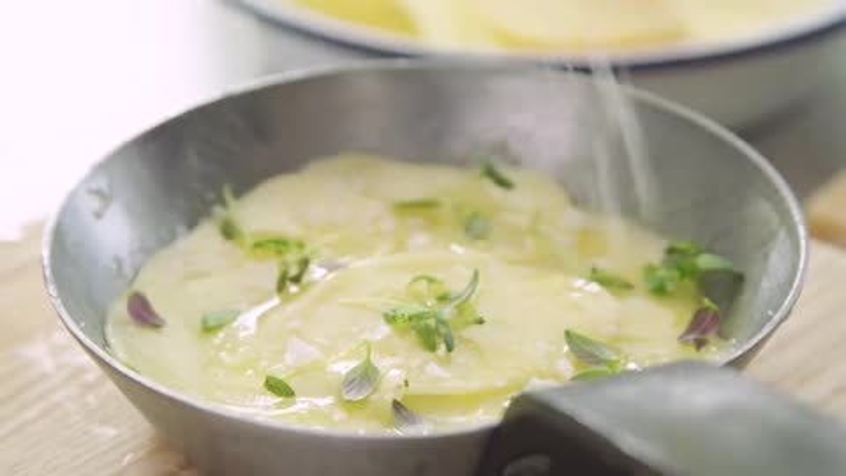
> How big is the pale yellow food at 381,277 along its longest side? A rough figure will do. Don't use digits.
twelve centimetres
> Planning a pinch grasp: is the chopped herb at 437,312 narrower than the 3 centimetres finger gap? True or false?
true
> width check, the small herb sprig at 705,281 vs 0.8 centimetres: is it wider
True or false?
true
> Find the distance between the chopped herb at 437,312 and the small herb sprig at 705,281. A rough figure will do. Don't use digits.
seven centimetres
